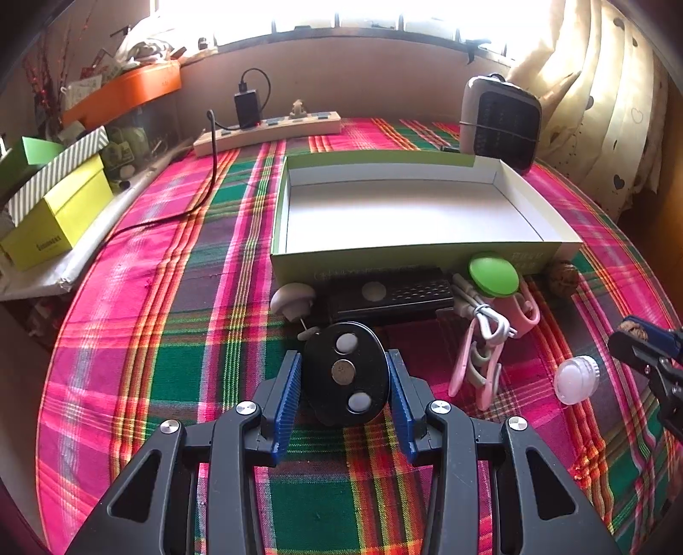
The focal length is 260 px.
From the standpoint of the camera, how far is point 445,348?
0.134 meters

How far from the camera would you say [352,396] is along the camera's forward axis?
103 millimetres

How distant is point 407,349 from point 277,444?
8.7 cm

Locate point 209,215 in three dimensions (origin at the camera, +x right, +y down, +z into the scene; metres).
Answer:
(-0.127, -0.072, 0.224)

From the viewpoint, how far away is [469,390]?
4.62 inches

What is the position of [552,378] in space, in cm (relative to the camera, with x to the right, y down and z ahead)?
(12.8, 5.3, 11.5)

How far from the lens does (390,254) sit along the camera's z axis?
13.7cm

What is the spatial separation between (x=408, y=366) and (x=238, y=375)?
8.9 cm

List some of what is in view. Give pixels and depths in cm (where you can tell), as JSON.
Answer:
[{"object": "green disc", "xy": [493, 276], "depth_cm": 12.8}, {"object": "black charger", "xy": [247, 109], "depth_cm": 33.4}, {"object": "small white jar", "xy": [576, 380]}]

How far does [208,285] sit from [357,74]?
540mm

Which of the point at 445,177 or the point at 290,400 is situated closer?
the point at 290,400

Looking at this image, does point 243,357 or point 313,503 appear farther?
point 243,357

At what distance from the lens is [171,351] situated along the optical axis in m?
0.134

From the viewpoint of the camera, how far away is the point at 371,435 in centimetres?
10.7

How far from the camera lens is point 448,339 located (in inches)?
5.43

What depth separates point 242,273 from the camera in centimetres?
17.4

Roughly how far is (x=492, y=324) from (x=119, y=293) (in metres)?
0.266

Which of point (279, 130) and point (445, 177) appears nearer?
point (445, 177)
